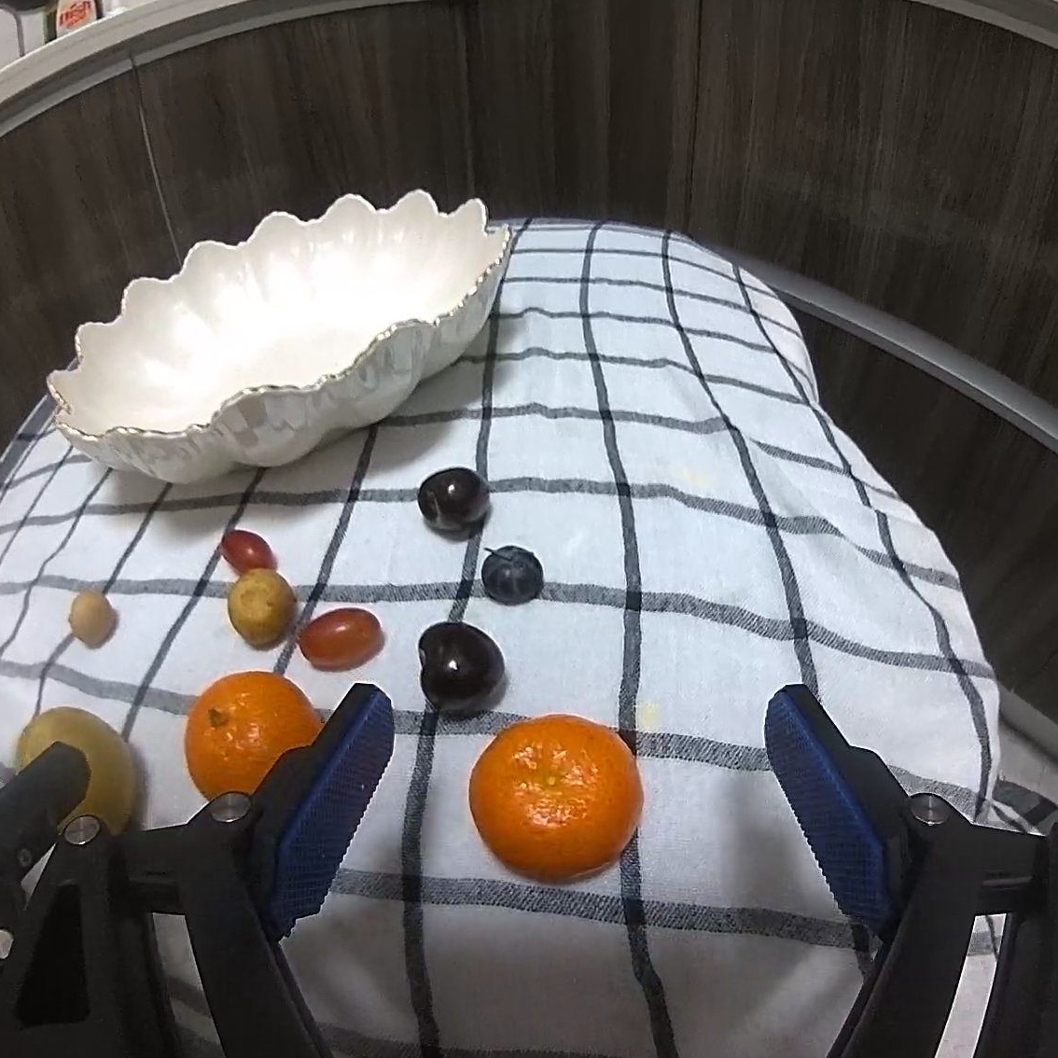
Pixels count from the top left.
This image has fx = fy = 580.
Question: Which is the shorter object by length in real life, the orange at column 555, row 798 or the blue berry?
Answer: The blue berry

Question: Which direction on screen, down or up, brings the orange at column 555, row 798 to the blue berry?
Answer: Up

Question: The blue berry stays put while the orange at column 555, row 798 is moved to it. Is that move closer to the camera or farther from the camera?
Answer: Farther

